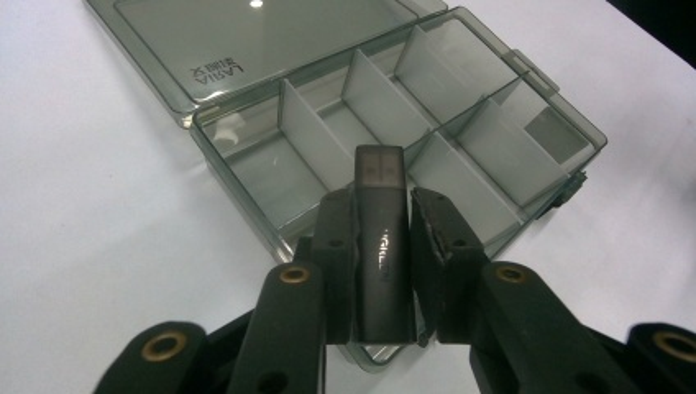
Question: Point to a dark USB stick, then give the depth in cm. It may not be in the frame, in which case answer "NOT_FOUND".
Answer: (381,247), 9.0 cm

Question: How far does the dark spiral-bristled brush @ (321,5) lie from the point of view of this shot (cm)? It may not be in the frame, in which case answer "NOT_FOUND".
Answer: NOT_FOUND

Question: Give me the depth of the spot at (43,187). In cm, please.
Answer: around 16.5 cm

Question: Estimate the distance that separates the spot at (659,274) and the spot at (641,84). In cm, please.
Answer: around 19.7 cm

